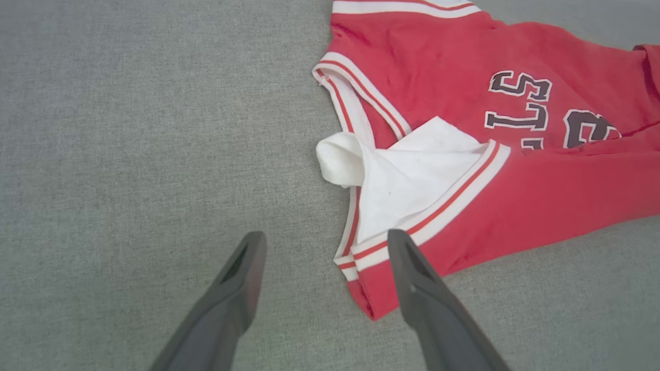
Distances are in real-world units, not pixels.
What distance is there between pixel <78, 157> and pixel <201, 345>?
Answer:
20.2 cm.
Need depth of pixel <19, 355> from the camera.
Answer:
15.5 cm.
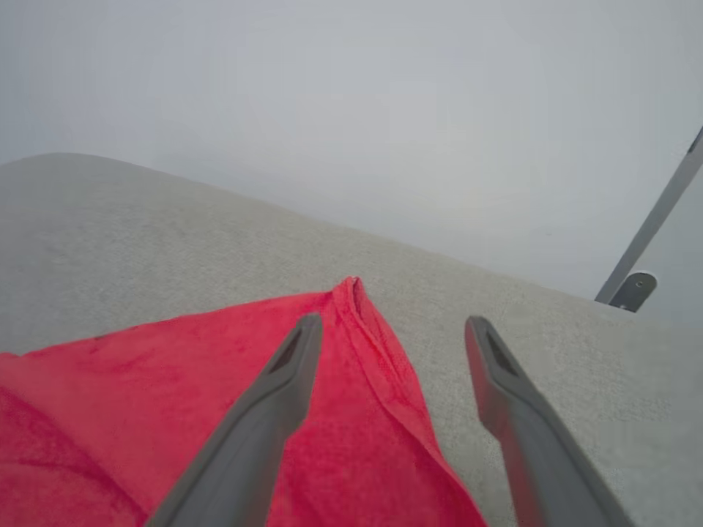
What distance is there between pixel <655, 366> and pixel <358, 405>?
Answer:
24.4 cm.
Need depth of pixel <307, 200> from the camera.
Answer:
64.1 cm.
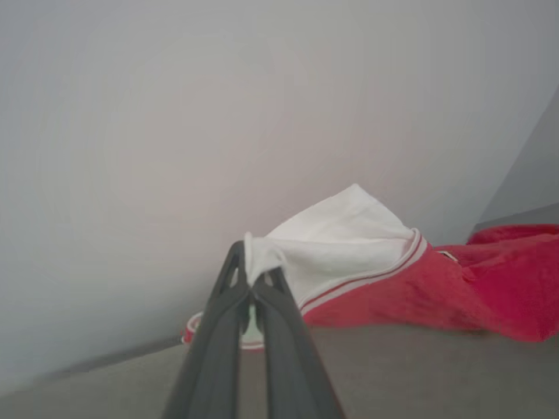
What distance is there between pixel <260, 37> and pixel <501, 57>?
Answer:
28.7 cm.
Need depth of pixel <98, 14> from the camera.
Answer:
19.2 cm.
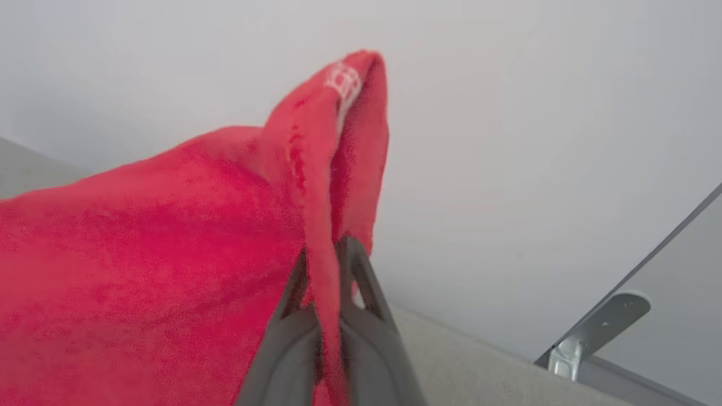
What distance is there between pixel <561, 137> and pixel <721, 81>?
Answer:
11.2 cm.
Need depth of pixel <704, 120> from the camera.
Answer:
34.8 cm.
